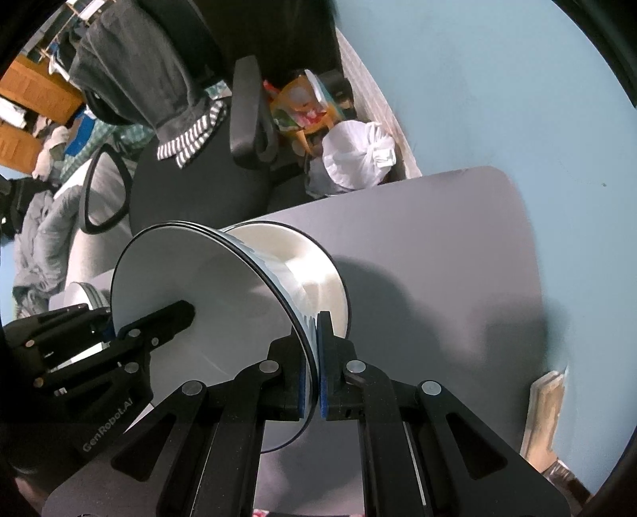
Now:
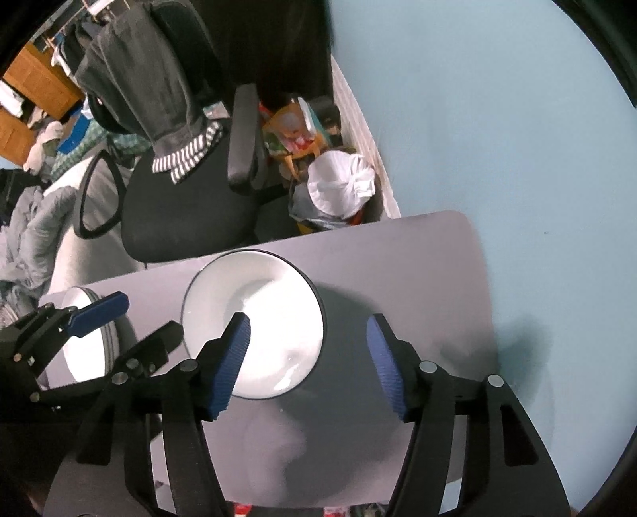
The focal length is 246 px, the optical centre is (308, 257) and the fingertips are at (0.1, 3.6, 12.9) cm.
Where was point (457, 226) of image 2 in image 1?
[493, 182]
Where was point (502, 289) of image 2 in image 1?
[549, 249]
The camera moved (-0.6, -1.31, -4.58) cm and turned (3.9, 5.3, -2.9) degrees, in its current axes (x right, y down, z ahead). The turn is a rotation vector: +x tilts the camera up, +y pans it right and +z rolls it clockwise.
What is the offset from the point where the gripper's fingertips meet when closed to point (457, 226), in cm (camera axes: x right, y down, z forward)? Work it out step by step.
Match in image 1: (493, 182)
Lens distortion: too large to triangulate
Depth by eye ≈ 25.8 cm
Right of the camera ≈ 18.1 cm
Down from the camera ≈ -3.7 cm
Offset = (right, down, depth) − fingertips = (18.1, -3.7, 25.8) − (0.1, 3.6, 12.9) = (18.0, -7.3, 12.9) cm
Is that point where the fingertips would close? no
